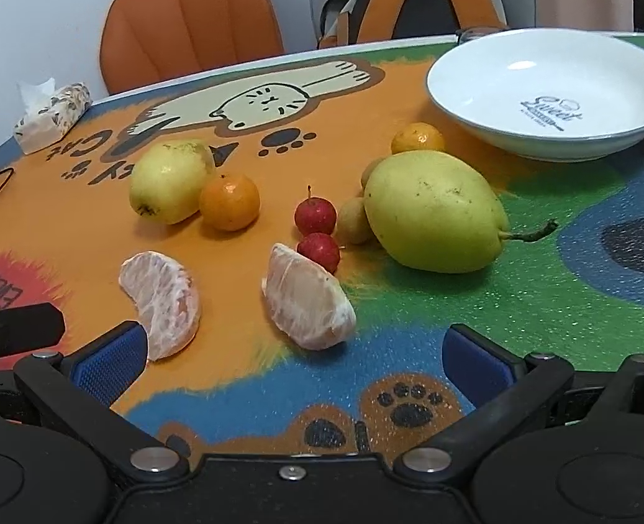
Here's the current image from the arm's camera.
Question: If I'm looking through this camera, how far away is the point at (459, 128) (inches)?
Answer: 13.7 inches

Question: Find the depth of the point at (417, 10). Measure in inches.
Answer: 27.5 inches

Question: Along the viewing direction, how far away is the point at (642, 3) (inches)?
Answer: 45.8 inches

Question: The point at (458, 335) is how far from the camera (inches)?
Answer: 4.8 inches

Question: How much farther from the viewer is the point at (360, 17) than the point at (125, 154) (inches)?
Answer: 9.7 inches

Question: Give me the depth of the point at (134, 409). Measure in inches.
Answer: 9.1 inches

